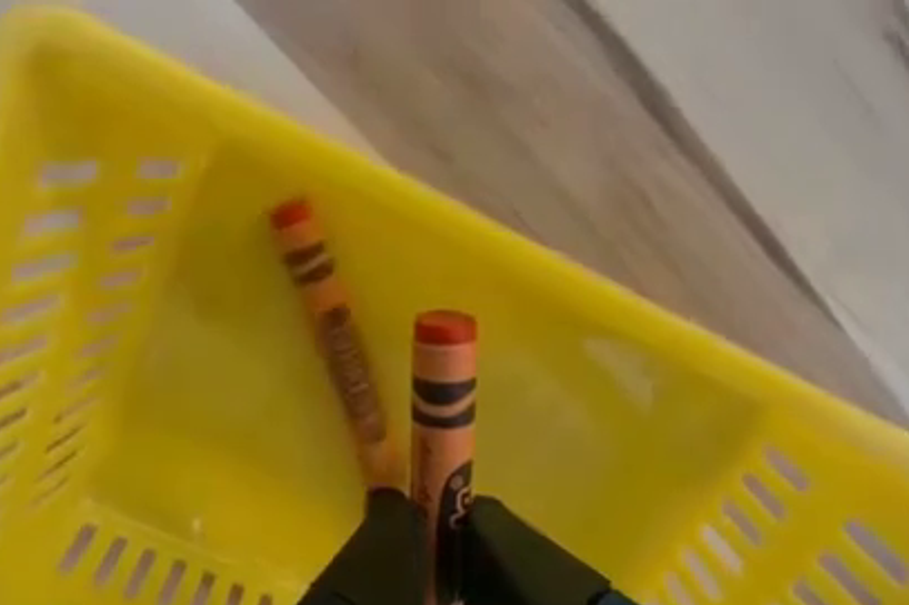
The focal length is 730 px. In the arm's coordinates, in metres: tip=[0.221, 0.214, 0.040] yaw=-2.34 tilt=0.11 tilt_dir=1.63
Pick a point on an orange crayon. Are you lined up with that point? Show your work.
Orange crayon: pixel (436, 425)
Spot straight below the gripper: (450, 388)
Gap right in the picture: about -0.003 m
Gap up in the picture: about 0.020 m, after correcting for the viewing angle (in raw pixels, the point is below the landing spot)
Picture right, in the arm's axes = (cos(yaw), sin(yaw)) = (cos(-2.34), sin(-2.34)) = (-0.696, -0.718)
Picture up, in the arm's axes = (-sin(yaw), cos(yaw)) = (0.718, -0.696)
Move = gap right * picture right + gap up * picture up = -0.003 * (-0.696, -0.718) + 0.020 * (0.718, -0.696) = (0.016, -0.012) m
Target = tip + move = (0.221, 0.214) + (0.016, -0.012) = (0.237, 0.202) m
Length of the move = sqrt(0.016^2 + (-0.012)^2) = 0.02000 m
Lined up (within 0.02 m)? 0.02000 >= 0.02, so no
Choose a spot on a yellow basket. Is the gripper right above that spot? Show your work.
Yellow basket: pixel (34, 382)
Spot straight below the gripper: (450, 388)
Gap right in the picture: about -0.070 m
Gap up in the picture: about 0.015 m
Picture right, in the arm's axes = (cos(yaw), sin(yaw)) = (cos(-2.34), sin(-2.34)) = (-0.696, -0.718)
Picture up, in the arm's axes = (-sin(yaw), cos(yaw)) = (0.718, -0.696)
Move = gap right * picture right + gap up * picture up = -0.070 * (-0.696, -0.718) + 0.015 * (0.718, -0.696) = (0.059, 0.040) m
Target = tip + move = (0.221, 0.214) + (0.059, 0.040) = (0.280, 0.254) m
Length of the move = sqrt(0.059^2 + 0.040^2) = 0.071 m
Lined up (within 0.02 m)? 0.071 >= 0.02, so no
